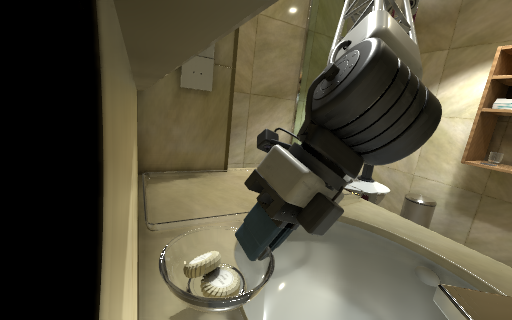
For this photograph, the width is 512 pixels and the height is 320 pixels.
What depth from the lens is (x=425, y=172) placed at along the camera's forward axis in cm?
222.9

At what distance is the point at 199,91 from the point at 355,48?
512mm

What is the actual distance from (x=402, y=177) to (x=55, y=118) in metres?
2.883

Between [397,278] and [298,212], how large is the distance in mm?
358

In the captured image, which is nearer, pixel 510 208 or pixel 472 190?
pixel 510 208

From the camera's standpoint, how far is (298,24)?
6.251 feet

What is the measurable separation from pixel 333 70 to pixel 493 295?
0.638 feet

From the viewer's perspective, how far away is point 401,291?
0.414 m

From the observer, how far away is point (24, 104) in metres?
0.032

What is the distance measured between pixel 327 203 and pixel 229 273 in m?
0.120

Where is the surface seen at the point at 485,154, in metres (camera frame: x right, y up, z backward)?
(1.875, 0.045, -1.839)

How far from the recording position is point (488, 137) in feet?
5.850

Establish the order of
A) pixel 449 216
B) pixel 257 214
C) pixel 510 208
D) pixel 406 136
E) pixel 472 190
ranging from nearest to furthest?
pixel 406 136 → pixel 257 214 → pixel 510 208 → pixel 472 190 → pixel 449 216

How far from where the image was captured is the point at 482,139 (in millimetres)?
1742

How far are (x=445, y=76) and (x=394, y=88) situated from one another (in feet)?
8.551

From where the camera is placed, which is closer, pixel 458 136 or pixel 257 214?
pixel 257 214

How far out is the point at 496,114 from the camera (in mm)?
1724

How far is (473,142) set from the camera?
1.684 m

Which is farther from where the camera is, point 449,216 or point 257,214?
point 449,216

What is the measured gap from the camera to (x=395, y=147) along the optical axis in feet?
0.658

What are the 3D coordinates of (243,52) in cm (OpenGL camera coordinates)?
(-9.7, 83.8, -175.5)

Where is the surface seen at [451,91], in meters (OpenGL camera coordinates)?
(1.770, 0.620, -2.039)

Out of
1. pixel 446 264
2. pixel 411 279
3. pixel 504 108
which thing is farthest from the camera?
pixel 504 108
